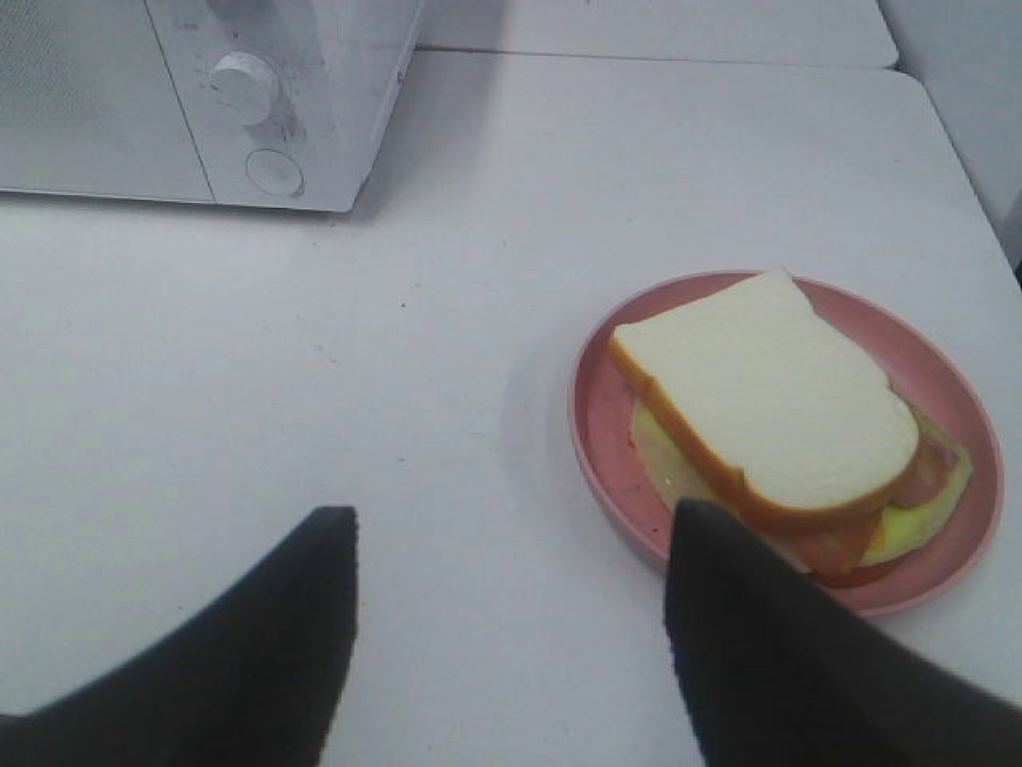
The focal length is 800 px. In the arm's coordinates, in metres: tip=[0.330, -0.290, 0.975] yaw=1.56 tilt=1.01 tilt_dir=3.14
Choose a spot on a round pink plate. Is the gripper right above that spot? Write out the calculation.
Round pink plate: at (601, 408)
Where the gripper would land: below the image
Error right in the image ≈ 0.052 m
Error up in the image ≈ 0.182 m
Image right, in the arm's axes = (cos(yaw), sin(yaw)) = (cos(1.56), sin(1.56)) = (0.011, 1.000)
Image up, in the arm's axes = (-sin(yaw), cos(yaw)) = (-1.000, 0.011)
Move = error right × image right + error up × image up = 0.052 × (0.011, 1.000) + 0.182 × (-1.000, 0.011) = (-0.181, 0.054) m
Goal = tip + move = (0.330, -0.290) + (-0.181, 0.054) = (0.149, -0.236) m
Distance to move = √((-0.181)² + 0.054²) = 0.189 m
Lined up (within 0.02 m)? 0.189 ≥ 0.02, so no
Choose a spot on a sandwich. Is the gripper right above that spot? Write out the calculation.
Sandwich: at (768, 408)
Where the gripper would land: below the image
Error right in the image ≈ 0.121 m
Error up in the image ≈ 0.151 m
Image right, in the arm's axes = (cos(yaw), sin(yaw)) = (cos(1.56), sin(1.56)) = (0.011, 1.000)
Image up, in the arm's axes = (-sin(yaw), cos(yaw)) = (-1.000, 0.011)
Move = error right × image right + error up × image up = 0.121 × (0.011, 1.000) + 0.151 × (-1.000, 0.011) = (-0.150, 0.123) m
Goal = tip + move = (0.330, -0.290) + (-0.150, 0.123) = (0.180, -0.167) m
Distance to move = √((-0.150)² + 0.123²) = 0.194 m
Lined up (within 0.02 m)? 0.194 ≥ 0.02, so no
